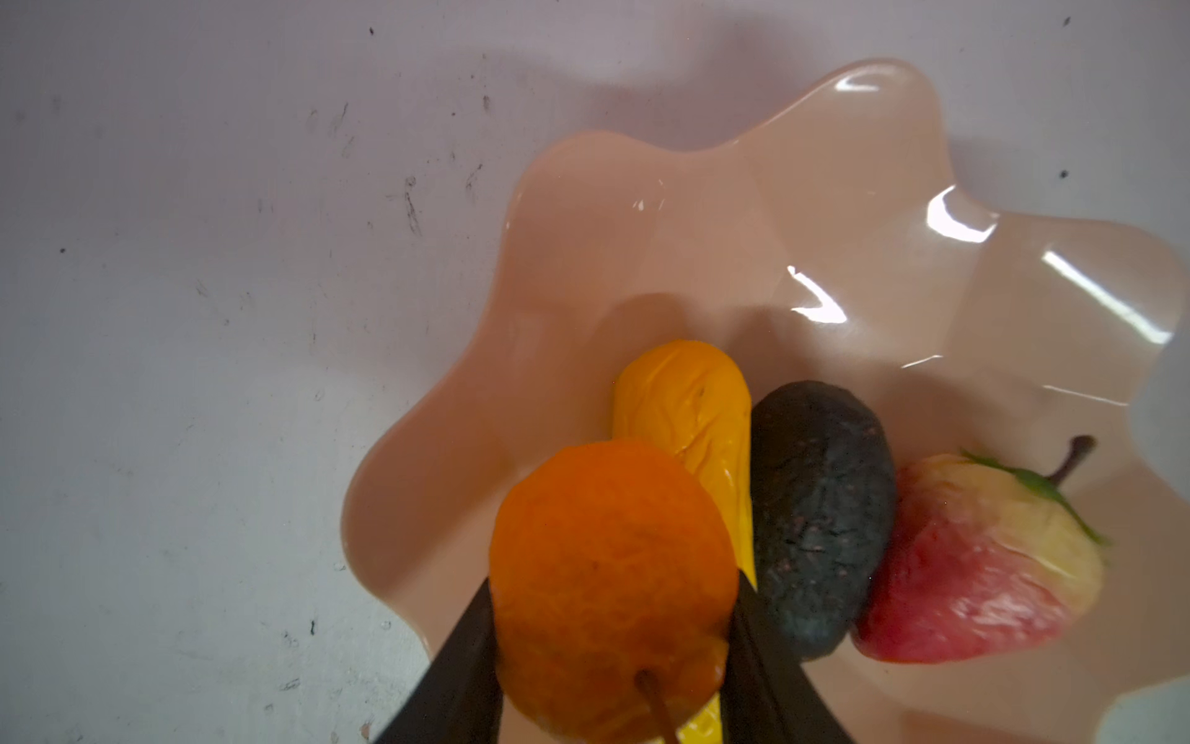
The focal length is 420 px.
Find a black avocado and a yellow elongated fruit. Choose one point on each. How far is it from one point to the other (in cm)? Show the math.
Black avocado: pixel (824, 473), depth ≈ 13.0 cm
Yellow elongated fruit: pixel (679, 401), depth ≈ 12.6 cm
Offset across the image ≈ 5.1 cm
Depth offset = 13.0 - 12.6 = 0.4 cm
Distance = sqrt(offset across the image^2 + depth offset^2) = sqrt(5.1^2 + 0.4^2) = 5.1 cm
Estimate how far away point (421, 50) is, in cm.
17.5
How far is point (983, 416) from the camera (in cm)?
16.2
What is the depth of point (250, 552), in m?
0.167
